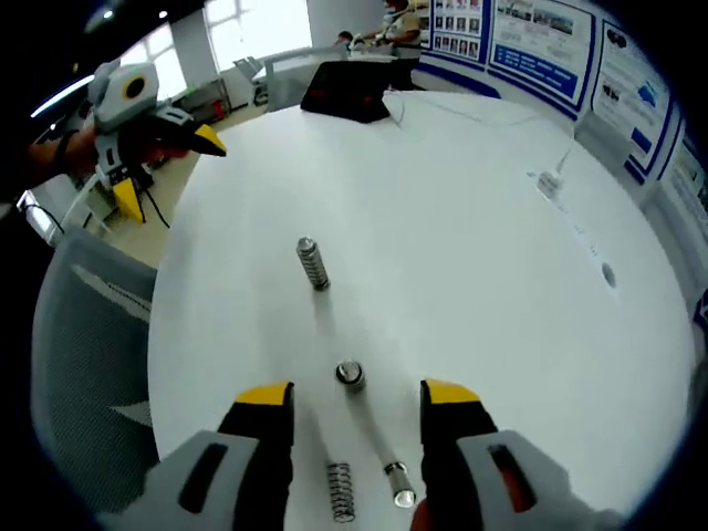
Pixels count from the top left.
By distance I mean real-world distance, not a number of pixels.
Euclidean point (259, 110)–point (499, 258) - 388.2 cm
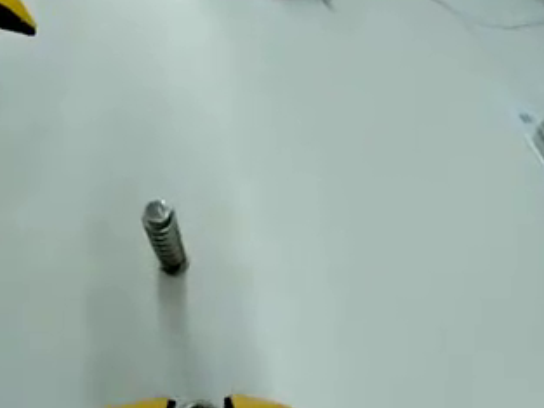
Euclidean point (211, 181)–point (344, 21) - 26.4 cm
